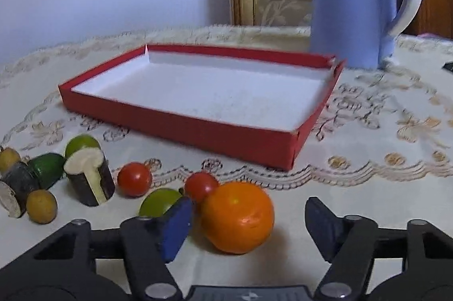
**Question:** If you listed the objects in the order a Hebrew reader scans a line, which comes last, the blue kettle at [357, 22] or the orange at [237, 212]?
**Answer:** The orange

**Question:** If the red tomato at [135, 176] should be pushed toward the orange at [237, 212], do the fingers go on its left or right side in the camera image?
**Answer:** Left

**Question:** For the shortest reach from an image edge to the red tomato at [135, 176], should the arm enter from the right or left edge?
**Answer:** Left

**Question:** If a sorter got both items wrong, which would it have put in the 'small' bin: the orange at [237, 212] or the blue kettle at [357, 22]?
**Answer:** The blue kettle

**Question:** Turning the image 90 degrees clockwise, in which half would the blue kettle at [357, 22] land, top or bottom?
**Answer:** Bottom

**Question:** Suppose a gap were cut just big enough for the blue kettle at [357, 22] to drop through. Could the red tomato at [135, 176] be dropped through it?
**Answer:** Yes

